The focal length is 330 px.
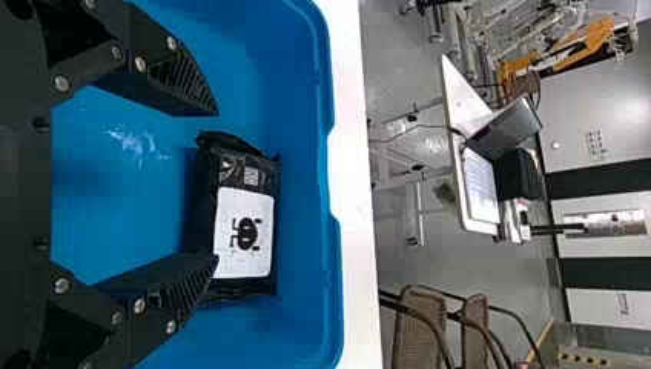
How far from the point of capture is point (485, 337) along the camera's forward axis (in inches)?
53.40

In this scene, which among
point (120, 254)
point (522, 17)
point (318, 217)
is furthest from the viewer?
point (522, 17)

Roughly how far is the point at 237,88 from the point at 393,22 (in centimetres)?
268.2

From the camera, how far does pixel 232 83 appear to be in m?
0.316

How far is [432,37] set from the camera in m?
3.222

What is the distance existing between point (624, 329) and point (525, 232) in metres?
8.301

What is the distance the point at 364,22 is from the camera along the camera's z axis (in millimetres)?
2262

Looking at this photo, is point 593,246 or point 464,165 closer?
point 464,165

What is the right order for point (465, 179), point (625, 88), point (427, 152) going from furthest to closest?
point (625, 88) → point (427, 152) → point (465, 179)

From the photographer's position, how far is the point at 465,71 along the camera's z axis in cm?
408.4

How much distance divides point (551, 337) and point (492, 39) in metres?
5.634

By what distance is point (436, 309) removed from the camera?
137.2 cm

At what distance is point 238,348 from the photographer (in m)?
0.247

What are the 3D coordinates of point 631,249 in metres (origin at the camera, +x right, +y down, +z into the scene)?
(6.824, 1.516, 7.500)

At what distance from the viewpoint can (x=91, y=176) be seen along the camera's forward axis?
215 mm

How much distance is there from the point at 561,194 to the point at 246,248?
33.167 ft

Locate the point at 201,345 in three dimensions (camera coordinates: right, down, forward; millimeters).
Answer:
(-95, 119, 244)

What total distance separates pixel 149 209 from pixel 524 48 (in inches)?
245.37

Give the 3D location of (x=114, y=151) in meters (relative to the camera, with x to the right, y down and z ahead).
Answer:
(-0.149, -0.022, 0.228)

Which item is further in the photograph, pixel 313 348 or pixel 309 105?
pixel 309 105

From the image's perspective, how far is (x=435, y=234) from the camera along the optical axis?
264.1cm

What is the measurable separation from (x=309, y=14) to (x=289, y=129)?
110mm
